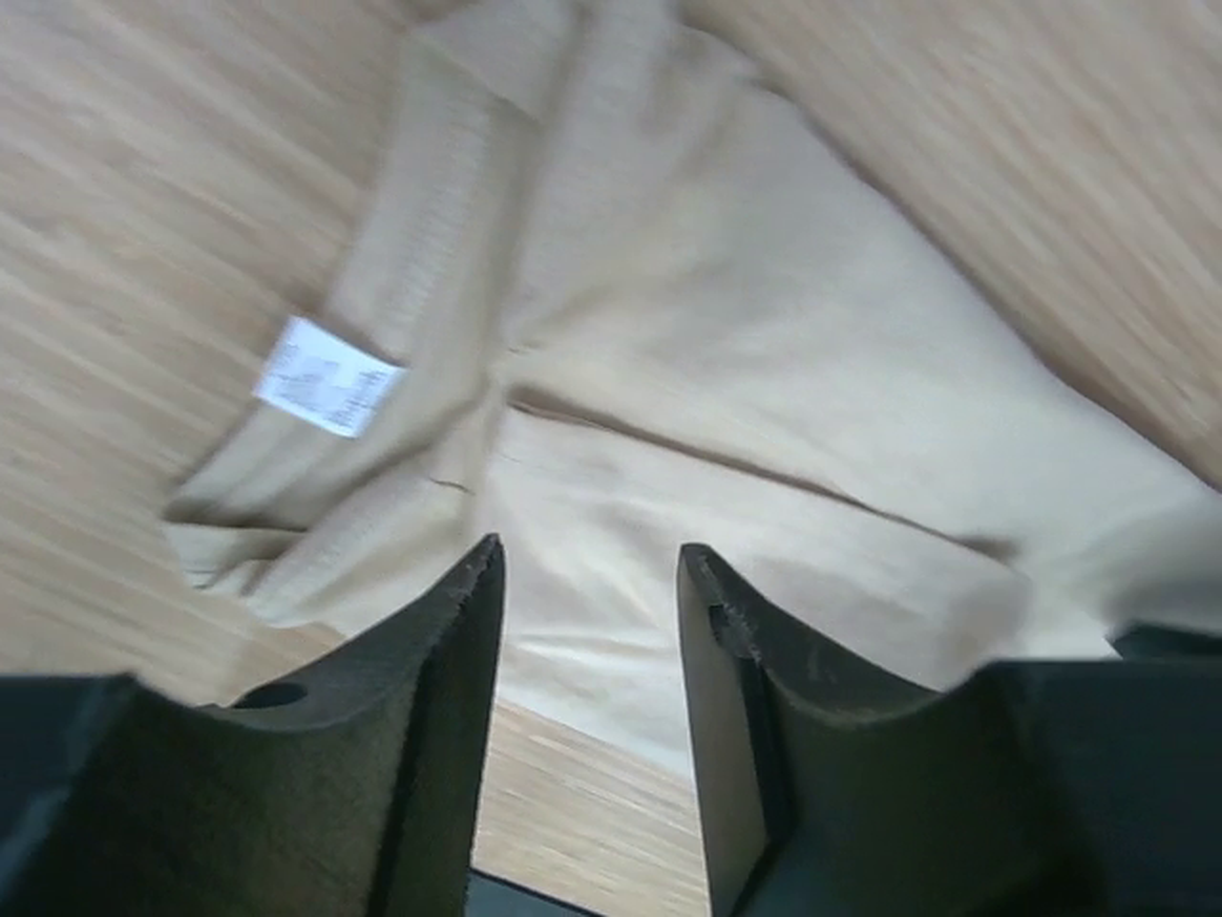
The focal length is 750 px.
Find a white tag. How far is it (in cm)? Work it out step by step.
Location: (329, 383)
Endpoints: (271, 353), (377, 407)
Apparent span = √((377 − 271)² + (407 − 353)²) = 119 px
Actual span ≈ 3.1 cm
Depth = focal length × actual span / apparent span = 750 × 3.1 / 119 = 19.5 cm
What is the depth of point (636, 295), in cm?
20.0
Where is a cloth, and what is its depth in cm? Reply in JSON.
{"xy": [669, 329], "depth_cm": 20.4}
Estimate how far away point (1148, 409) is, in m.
0.221
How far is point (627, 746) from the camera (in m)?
0.323
